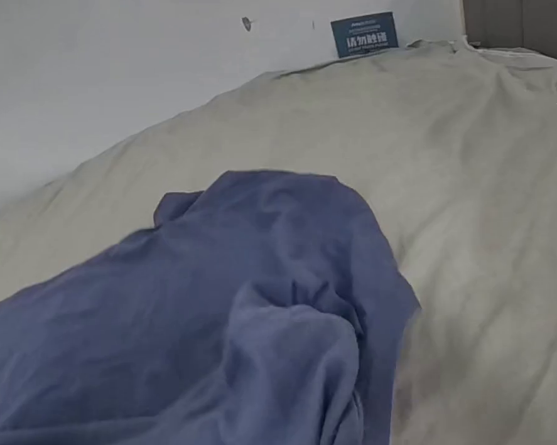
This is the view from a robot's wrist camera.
Q1. From where this photo was taken, how far away is pixel (267,149)? (Unit: mm) Digits only.
A1. 508

Q2. Based on this photo, what's the distance between pixel (488,198) and pixel (102,185)? (Unit: mm) Digits only.
A2. 699

Q3. Assess if pixel (102,185) is at a larger distance from the camera than pixel (542,176). True or false?
A3. true

Q4. How much further away from here is pixel (281,10) than pixel (488,198)? (Unit: mm) Digits only.
A4. 644

Q5. Between pixel (495,167) and pixel (413,152), which is at greater depth?
A5. pixel (413,152)

